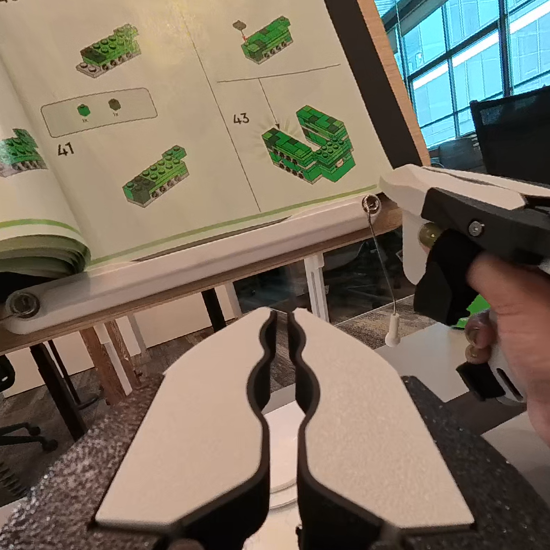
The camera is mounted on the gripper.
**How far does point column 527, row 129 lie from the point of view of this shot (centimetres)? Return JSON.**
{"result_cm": 119.6}

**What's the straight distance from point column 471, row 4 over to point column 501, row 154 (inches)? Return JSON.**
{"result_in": 185.8}

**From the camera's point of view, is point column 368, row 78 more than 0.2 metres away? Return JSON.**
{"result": true}

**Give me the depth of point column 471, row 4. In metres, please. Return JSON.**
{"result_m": 4.825}

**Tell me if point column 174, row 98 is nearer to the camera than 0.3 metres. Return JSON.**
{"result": true}

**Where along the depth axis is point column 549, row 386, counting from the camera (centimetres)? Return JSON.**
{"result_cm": 15.6}

